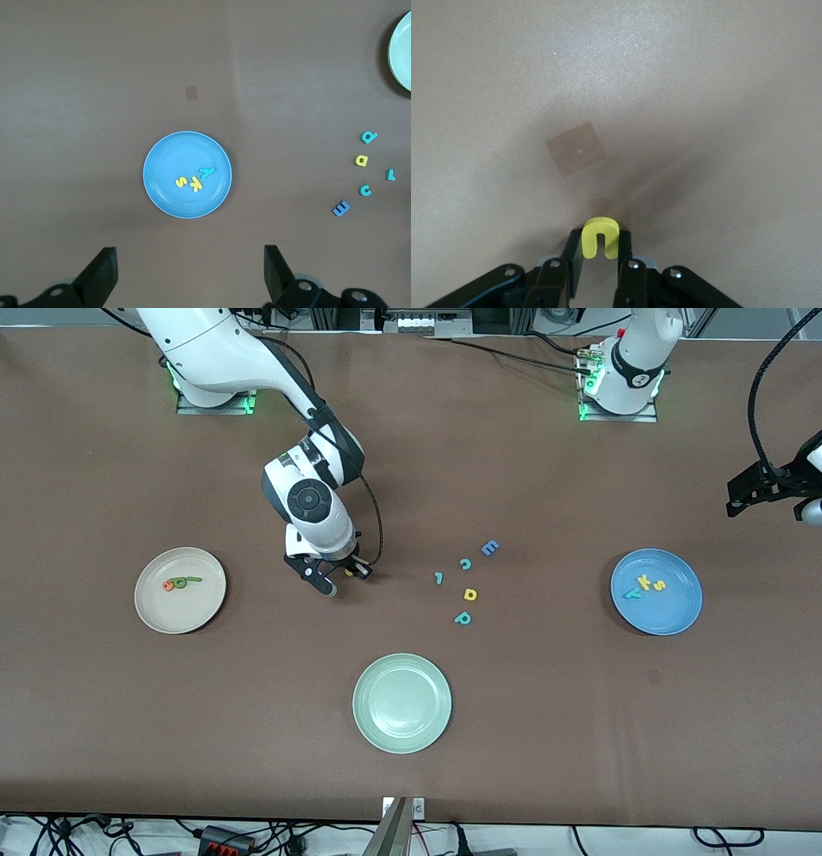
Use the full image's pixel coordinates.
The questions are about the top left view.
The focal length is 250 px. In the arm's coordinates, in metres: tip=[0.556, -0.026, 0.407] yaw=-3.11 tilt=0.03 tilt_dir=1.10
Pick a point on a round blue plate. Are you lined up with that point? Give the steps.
Round blue plate: at (160, 186)
Where the gripper would land: (205, 164)
Offset right in the picture ~ -0.104 m
Offset up in the picture ~ -0.050 m
Picture right, in the arm's axes = (cos(yaw), sin(yaw)) = (cos(-3.11), sin(-3.11)) = (-1.000, -0.032)
Picture up, in the arm's axes = (-sin(yaw), cos(yaw)) = (0.032, -1.000)
Move = offset right * picture right + offset up * picture up = -0.104 * (-1.000, -0.032) + (-0.050) * (0.032, -1.000) = (0.102, 0.053) m
New position = tip + move = (0.556, -0.026) + (0.102, 0.053) = (0.658, 0.027) m
Distance to move = sqrt(0.102**2 + 0.053**2) = 0.115 m
Lined up (within 0.02 m)? 0.115 >= 0.02, so no
